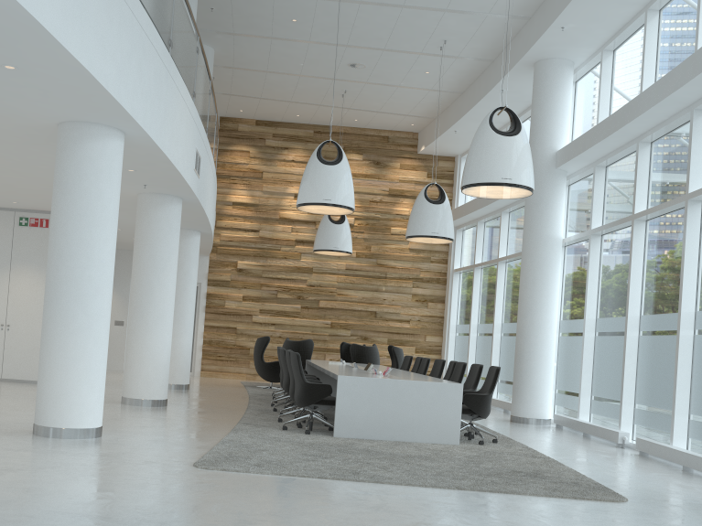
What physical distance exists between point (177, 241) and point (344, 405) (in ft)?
13.4

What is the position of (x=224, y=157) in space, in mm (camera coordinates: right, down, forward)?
(-3248, -2690, 20971)

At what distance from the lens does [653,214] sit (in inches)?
434

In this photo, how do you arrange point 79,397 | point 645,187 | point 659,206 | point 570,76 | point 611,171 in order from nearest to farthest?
1. point 79,397
2. point 659,206
3. point 645,187
4. point 611,171
5. point 570,76

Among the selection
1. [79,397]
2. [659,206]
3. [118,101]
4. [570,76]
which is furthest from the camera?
[570,76]

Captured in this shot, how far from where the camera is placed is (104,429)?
8589 millimetres

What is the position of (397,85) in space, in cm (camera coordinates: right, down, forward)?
(99, -377, 1773)

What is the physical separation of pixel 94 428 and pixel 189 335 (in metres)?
7.69

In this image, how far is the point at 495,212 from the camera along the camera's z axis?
1827cm

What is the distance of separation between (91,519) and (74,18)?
3.65 meters

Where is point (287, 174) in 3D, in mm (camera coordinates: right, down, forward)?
(-1633, -2273, 21081)

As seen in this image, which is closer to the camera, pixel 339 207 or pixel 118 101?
pixel 118 101

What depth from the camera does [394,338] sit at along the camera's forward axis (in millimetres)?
20894

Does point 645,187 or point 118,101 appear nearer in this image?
point 118,101

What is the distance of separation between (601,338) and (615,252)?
1.34 m

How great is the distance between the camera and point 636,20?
1219cm

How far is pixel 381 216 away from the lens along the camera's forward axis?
21155 mm

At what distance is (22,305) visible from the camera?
14.2 meters

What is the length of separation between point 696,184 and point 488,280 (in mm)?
9011

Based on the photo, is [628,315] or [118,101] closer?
[118,101]

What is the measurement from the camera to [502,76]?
1528cm

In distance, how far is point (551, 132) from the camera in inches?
549

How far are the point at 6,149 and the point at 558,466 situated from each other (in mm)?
7156
